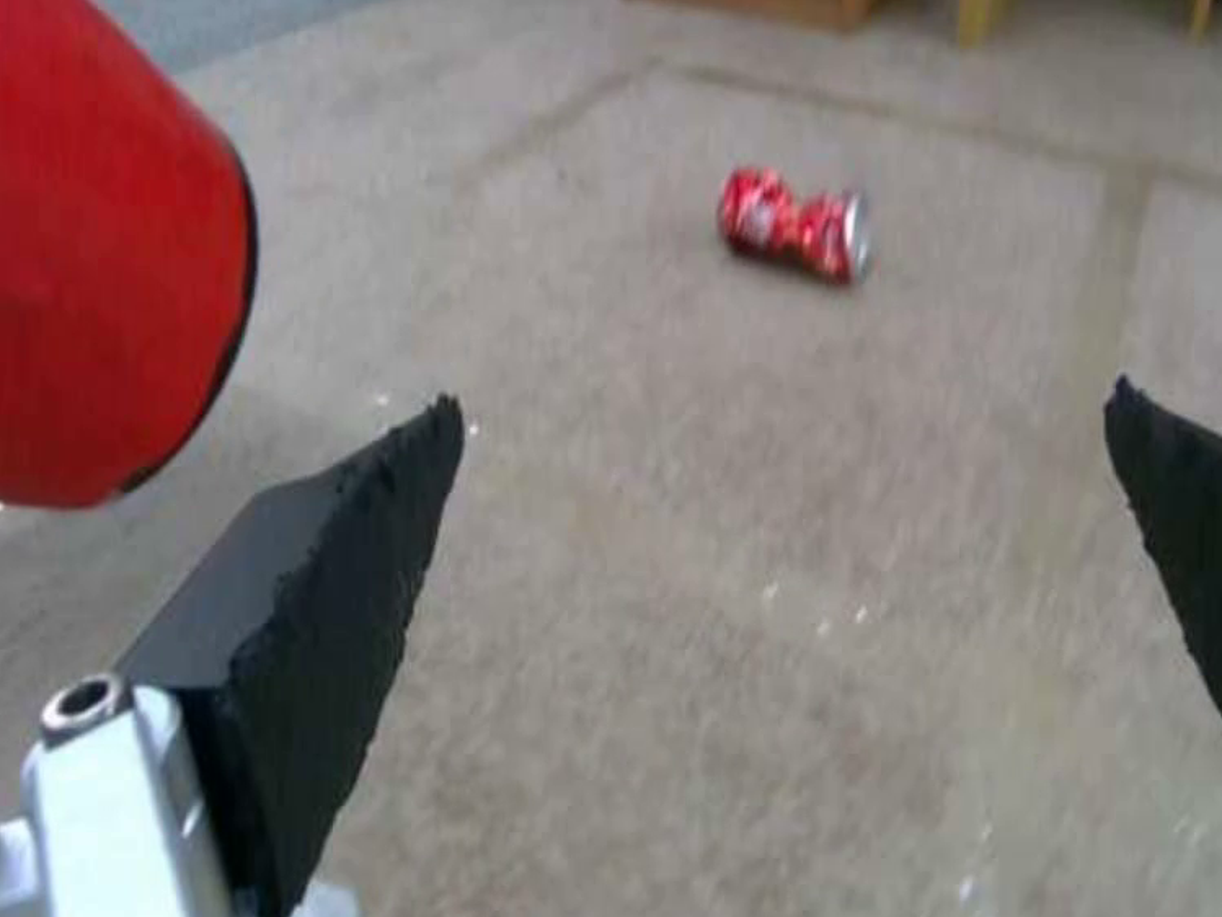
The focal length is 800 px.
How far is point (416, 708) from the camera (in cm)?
39.3
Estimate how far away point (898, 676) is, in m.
0.406
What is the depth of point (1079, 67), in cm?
105.1
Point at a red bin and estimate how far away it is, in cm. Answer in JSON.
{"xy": [72, 250], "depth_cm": 30.7}
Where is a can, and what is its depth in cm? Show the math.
Position in the image: (793, 227)
Edges: (719, 204), (867, 244)
Size in the image = √((867 − 719)² + (244 − 204)²) = 153 px
Actual size ≈ 12.9 cm
Distance = focal length × actual size ÷ size in the image = 800 × 12.9 ÷ 153 = 67.5 cm
